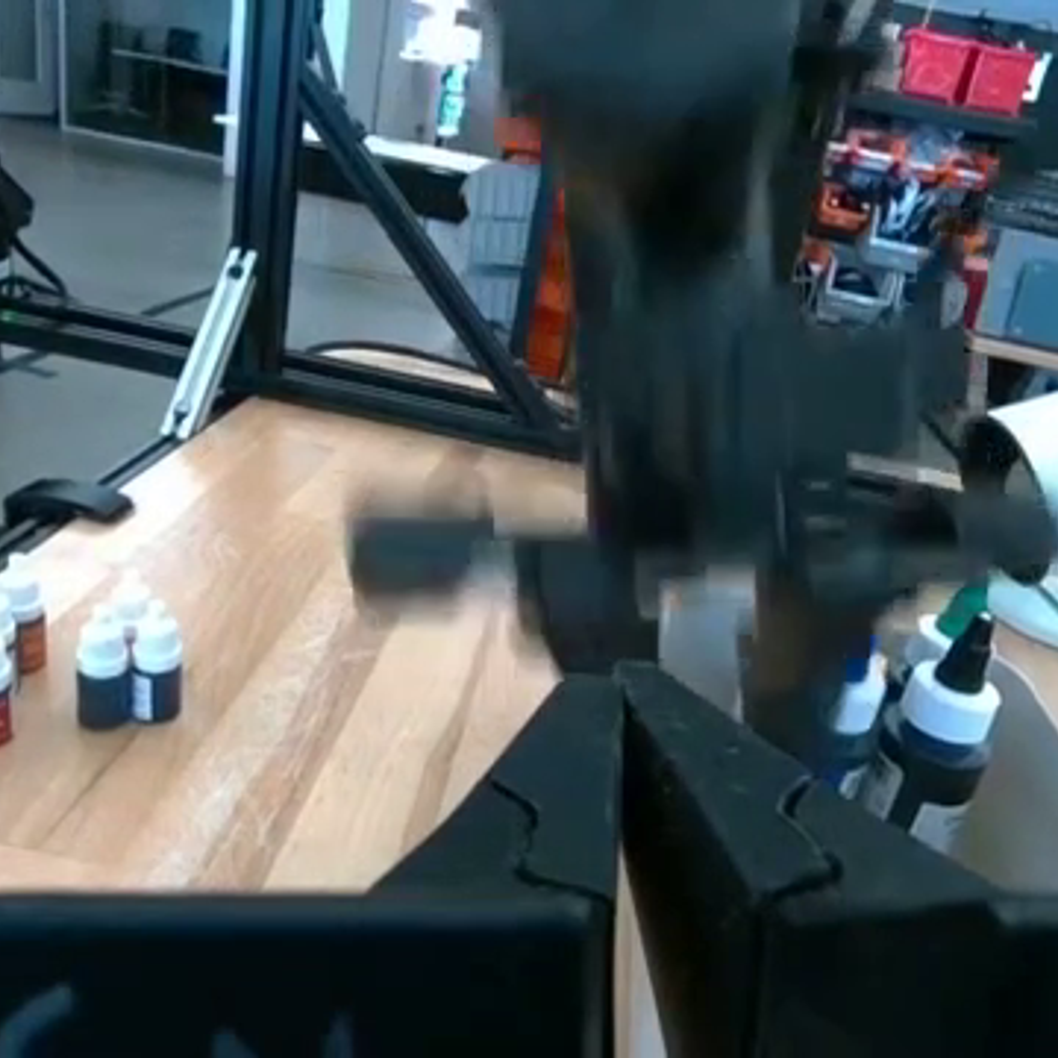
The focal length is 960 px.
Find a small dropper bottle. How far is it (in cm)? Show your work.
Location: (101, 706)
Edges: (104, 606), (104, 727)
Size in the image = 727 - 606 = 121 px
Physical size ≈ 4.6 cm
Depth = focal length × physical size / size in the image = 960 × 4.6 / 121 = 36.5 cm
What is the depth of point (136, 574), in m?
0.465
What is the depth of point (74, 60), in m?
4.570
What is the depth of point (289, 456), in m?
0.632
